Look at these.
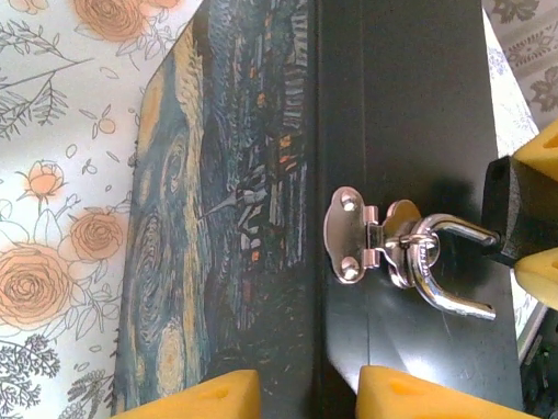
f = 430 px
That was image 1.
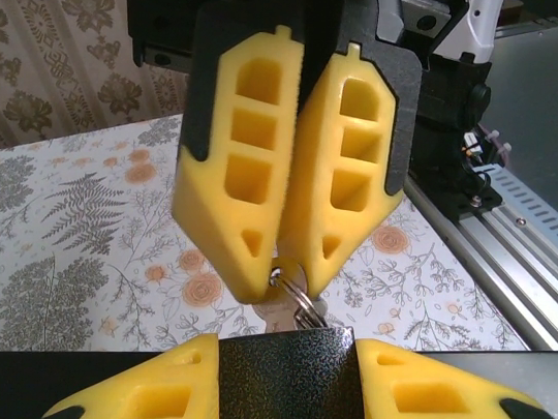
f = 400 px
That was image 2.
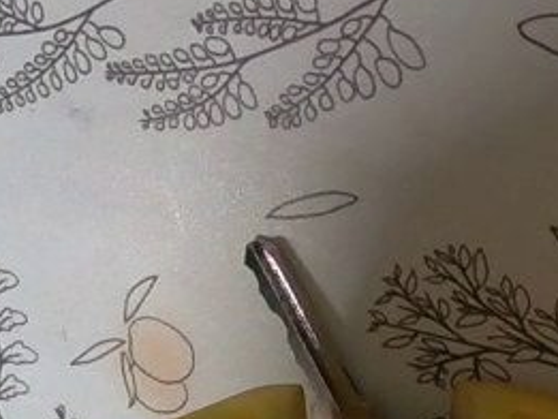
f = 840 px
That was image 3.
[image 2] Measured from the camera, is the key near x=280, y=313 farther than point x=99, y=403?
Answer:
Yes
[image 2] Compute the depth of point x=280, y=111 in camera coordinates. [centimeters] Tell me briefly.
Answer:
From the lens, point x=280, y=111 is about 9.7 cm away.
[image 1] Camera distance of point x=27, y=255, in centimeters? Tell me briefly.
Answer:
Seen from the camera, point x=27, y=255 lies at a depth of 22.1 cm.
